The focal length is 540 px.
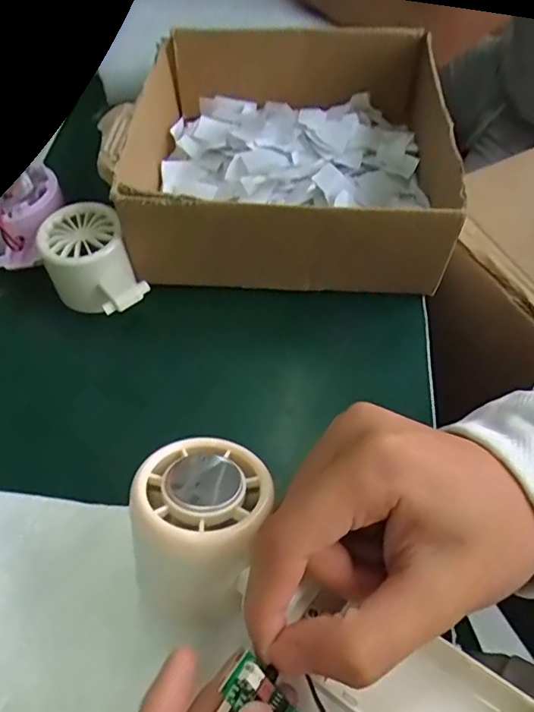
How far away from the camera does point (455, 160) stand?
31.9 cm

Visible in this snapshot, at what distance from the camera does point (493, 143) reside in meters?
0.715

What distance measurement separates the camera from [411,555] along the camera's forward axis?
0.595ft

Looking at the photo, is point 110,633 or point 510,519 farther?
point 110,633

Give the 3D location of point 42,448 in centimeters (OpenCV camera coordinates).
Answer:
(-14.1, 5.8, 33.8)

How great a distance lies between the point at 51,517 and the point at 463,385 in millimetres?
271

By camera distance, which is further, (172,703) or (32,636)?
(32,636)

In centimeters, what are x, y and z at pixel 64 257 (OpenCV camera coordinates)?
(-12.0, -5.8, 31.9)

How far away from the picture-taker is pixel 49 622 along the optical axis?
23.7 cm

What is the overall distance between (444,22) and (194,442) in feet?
1.347

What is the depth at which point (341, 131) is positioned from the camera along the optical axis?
39.6 cm

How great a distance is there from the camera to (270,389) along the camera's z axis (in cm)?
38.9

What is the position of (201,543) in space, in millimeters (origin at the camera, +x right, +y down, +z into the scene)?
(-24, 67, 193)

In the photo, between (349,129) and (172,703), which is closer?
(172,703)

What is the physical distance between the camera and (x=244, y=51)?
1.387 ft

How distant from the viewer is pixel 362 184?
0.379m

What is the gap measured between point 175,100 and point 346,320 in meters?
0.239

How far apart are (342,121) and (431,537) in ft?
1.054

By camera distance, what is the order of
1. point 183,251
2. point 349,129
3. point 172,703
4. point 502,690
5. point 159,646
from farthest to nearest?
1. point 349,129
2. point 183,251
3. point 159,646
4. point 502,690
5. point 172,703

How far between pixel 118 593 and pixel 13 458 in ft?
0.445

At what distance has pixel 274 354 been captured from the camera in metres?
0.380

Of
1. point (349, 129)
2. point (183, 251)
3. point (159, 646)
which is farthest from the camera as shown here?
point (349, 129)

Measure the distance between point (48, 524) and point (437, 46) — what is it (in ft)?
1.599
